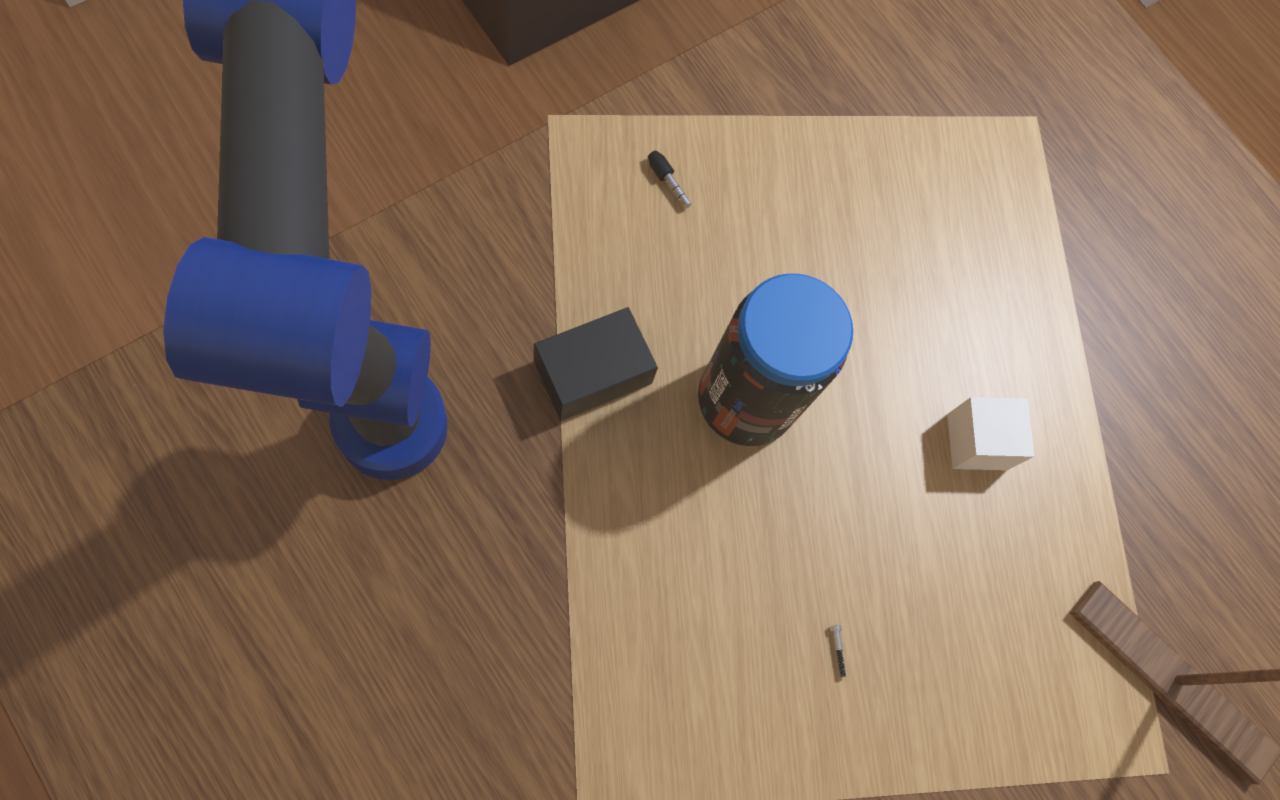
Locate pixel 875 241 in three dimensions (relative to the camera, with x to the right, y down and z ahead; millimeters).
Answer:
(180, -121, 780)

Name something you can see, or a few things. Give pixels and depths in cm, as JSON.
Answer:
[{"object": "bolt", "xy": [838, 648], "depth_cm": 67.9}, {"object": "box", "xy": [594, 363], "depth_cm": 68.7}]

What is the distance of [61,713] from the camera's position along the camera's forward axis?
624 millimetres

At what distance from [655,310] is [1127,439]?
362 mm

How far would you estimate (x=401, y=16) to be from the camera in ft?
6.127

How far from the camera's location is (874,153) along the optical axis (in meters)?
0.803

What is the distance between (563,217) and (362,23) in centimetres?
130.6

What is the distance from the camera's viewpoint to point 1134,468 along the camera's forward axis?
747 mm

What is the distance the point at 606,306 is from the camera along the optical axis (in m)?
0.740

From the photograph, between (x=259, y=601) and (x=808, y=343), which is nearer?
(x=808, y=343)

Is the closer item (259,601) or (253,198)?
(253,198)

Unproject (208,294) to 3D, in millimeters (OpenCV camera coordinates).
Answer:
(-157, -38, 371)

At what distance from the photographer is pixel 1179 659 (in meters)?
0.695

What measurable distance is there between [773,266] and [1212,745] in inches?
17.56

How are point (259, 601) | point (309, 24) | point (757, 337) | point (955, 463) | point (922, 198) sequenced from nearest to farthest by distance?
point (309, 24), point (757, 337), point (259, 601), point (955, 463), point (922, 198)

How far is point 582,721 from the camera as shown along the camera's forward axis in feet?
2.144

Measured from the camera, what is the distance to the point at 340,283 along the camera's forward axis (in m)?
0.381

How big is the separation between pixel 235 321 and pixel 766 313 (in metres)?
0.312
